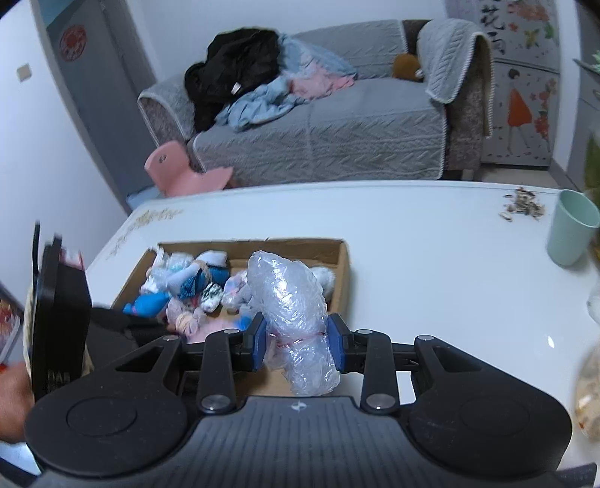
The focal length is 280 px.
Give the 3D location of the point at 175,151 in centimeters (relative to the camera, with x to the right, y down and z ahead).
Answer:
(-51.9, -45.8, 104.2)

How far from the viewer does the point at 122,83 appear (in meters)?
1.168

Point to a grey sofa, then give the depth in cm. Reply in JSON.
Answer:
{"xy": [337, 139], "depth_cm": 94.9}

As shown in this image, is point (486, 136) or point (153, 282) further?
point (486, 136)

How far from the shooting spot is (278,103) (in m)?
1.004

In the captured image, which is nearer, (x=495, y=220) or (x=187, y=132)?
(x=495, y=220)

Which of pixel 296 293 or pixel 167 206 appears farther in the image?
pixel 167 206

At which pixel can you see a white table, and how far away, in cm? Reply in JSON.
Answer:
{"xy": [431, 270], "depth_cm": 29.4}

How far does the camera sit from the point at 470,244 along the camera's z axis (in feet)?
0.983

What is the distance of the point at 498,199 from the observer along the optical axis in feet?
1.084

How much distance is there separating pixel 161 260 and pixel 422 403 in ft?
1.293

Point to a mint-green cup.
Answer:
(572,229)

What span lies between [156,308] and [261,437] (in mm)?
311

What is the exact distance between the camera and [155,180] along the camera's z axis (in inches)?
37.45

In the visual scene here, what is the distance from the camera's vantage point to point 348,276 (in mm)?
296

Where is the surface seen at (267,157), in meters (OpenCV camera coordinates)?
(-0.130, -0.409, 1.055)

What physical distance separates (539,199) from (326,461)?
0.459 meters

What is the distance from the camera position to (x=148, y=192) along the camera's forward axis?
1.689 meters

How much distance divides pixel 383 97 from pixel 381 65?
0.331 metres

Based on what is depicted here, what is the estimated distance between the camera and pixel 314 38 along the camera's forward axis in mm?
1044
